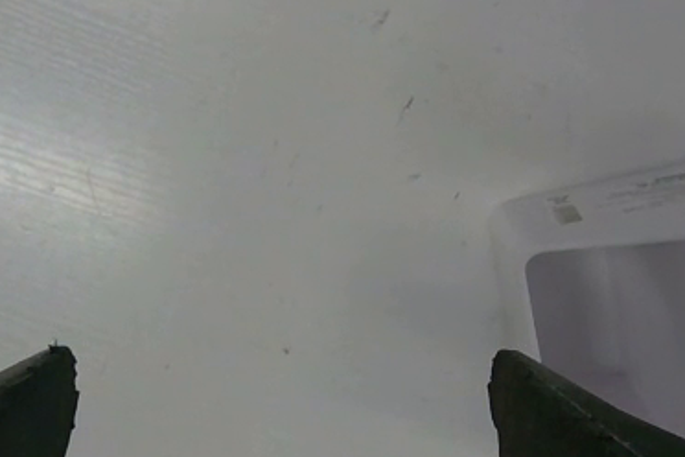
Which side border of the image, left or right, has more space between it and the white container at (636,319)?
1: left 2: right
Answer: 1
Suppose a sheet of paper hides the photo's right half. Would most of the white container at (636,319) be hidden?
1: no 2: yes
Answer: 2
